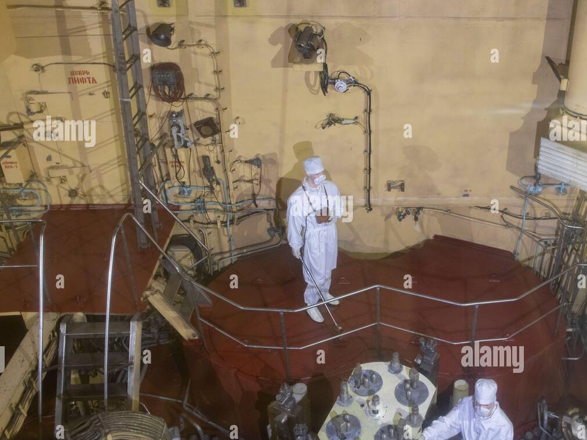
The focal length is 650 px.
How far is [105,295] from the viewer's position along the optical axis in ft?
22.5

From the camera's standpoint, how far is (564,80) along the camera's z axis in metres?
6.91

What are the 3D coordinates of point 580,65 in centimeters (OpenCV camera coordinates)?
(290, -156, 644)

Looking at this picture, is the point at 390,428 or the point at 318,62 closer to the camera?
the point at 390,428

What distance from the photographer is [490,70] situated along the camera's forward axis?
7291mm

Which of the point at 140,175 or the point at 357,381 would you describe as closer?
the point at 357,381

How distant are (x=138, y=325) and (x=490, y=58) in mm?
4794

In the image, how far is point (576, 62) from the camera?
21.3 feet

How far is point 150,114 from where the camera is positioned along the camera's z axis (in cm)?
778

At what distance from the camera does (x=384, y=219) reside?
8404mm

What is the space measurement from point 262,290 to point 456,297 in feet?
7.53

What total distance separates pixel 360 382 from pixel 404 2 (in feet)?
13.3

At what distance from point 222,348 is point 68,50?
3.74m

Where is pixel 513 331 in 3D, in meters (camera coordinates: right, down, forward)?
(2.41, 1.22, 6.94)

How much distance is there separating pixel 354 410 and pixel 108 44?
477cm

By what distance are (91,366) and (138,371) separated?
0.47m

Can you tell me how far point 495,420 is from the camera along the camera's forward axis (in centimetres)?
545

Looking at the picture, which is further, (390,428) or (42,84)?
(42,84)

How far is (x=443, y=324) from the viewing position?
7129 millimetres

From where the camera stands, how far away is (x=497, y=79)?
7336mm

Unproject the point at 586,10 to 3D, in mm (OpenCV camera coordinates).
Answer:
(2839, -2033, 6197)
